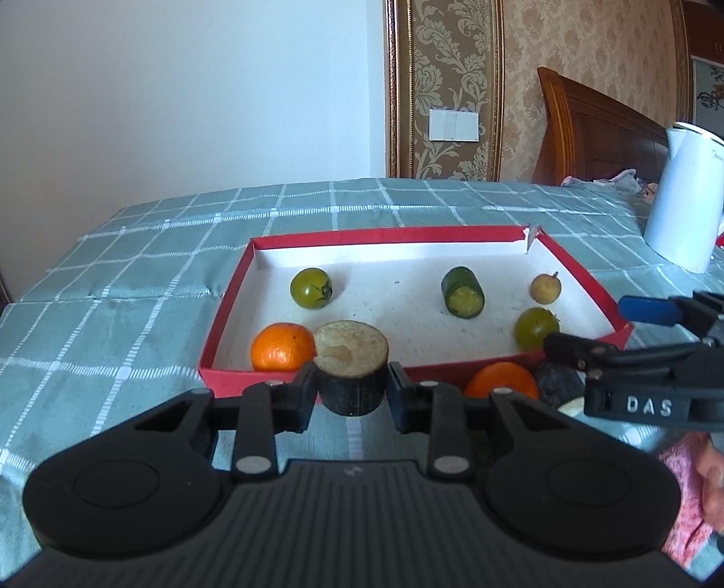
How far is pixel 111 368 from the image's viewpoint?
21.2 centimetres

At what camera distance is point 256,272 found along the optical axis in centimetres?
32.6

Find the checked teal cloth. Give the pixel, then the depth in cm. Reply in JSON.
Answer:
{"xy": [136, 272], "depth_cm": 34.2}

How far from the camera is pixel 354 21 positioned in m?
0.672

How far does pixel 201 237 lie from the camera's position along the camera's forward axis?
0.420 meters

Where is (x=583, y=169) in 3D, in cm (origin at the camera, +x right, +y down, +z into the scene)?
(84.4, -42.7, 97.0)

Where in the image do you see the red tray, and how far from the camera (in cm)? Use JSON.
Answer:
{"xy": [226, 308], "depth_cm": 23.7}

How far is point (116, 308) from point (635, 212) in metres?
0.923

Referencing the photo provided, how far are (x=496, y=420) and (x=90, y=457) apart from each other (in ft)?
0.329

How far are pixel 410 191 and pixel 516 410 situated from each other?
0.515m

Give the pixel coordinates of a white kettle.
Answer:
(683, 199)

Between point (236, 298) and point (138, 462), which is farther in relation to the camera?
point (236, 298)

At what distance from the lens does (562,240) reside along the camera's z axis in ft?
1.318

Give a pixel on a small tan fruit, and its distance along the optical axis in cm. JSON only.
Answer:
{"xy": [545, 287], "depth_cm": 26.2}

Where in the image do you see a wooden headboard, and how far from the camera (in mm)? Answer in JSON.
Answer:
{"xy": [597, 131], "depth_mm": 972}

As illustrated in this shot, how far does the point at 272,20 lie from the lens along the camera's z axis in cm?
61.1

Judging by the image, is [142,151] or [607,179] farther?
[607,179]

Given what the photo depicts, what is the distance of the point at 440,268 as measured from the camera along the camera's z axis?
1.071 feet

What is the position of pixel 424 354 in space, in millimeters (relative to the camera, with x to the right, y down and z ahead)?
(50, 48, 229)

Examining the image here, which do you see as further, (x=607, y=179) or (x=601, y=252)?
(x=607, y=179)

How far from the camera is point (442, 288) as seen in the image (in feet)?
0.906

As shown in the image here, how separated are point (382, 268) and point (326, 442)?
192 mm
